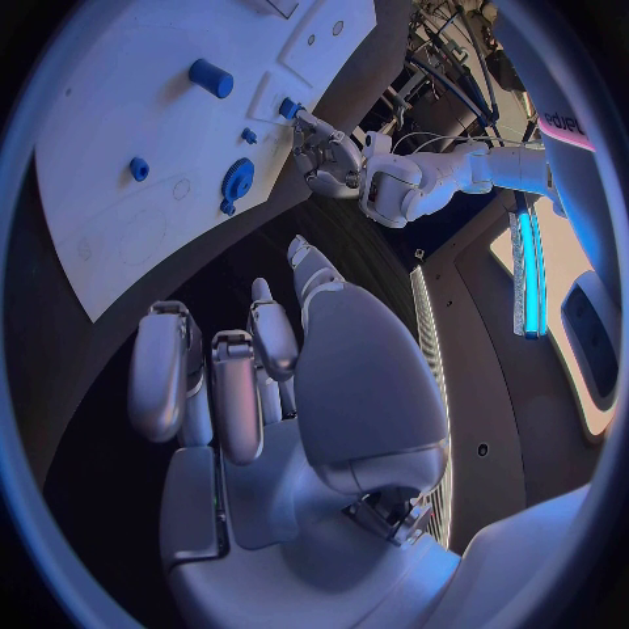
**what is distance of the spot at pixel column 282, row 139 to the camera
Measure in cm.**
25.2 centimetres

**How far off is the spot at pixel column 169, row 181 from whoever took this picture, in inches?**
5.0 inches

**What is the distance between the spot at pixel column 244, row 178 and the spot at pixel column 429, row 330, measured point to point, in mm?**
2027 millimetres

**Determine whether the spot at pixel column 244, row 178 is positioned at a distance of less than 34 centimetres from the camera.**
yep

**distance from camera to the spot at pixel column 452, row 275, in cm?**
176.0 centimetres

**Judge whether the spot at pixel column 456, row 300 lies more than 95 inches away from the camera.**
nope

